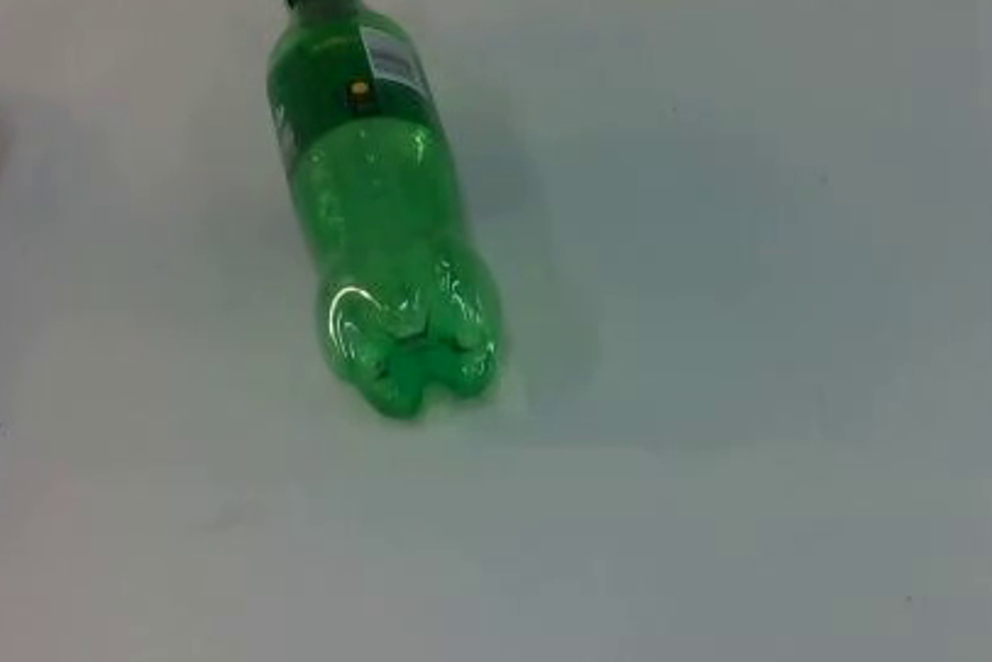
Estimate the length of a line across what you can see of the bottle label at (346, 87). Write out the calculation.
Actual size ~ 5.5 cm
Opposite edges: (274, 109), (419, 66)
Apparent size = sqrt((419 - 274)**2 + (109 - 66)**2) = 151 px
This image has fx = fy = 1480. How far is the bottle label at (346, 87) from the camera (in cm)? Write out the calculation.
Distance = focal length * actual size / apparent size = 1480 * 5.5 / 151 = 53.9 cm
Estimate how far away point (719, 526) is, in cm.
48.3
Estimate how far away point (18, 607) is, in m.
0.474
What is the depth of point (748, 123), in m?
0.613
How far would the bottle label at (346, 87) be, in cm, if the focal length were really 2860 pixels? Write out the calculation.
Distance = focal length * actual size / apparent size = 2860 * 5.5 / 151 = 104.2 cm
